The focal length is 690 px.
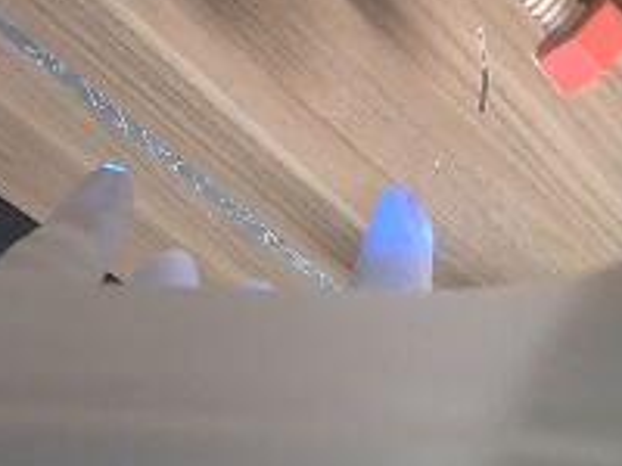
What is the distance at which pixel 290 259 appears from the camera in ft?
1.380

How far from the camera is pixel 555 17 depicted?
0.599 ft

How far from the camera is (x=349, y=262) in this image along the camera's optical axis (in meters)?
0.390

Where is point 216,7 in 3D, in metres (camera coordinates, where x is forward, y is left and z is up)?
(0.258, 0.036, 0.079)

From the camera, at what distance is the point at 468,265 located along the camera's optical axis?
1.108ft

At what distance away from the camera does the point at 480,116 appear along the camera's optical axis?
9.72 inches

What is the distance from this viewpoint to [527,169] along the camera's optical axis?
26.1 cm

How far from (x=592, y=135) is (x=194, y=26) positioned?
0.153 metres

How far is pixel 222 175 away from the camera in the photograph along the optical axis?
0.369 meters

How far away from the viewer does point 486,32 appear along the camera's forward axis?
215mm

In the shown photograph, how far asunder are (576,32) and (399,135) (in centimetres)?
10.4

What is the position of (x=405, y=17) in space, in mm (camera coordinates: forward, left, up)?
(223, -31, 65)

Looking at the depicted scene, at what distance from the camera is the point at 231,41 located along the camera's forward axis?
0.888 feet

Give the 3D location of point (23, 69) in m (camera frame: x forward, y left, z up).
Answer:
(0.364, 0.154, 0.081)
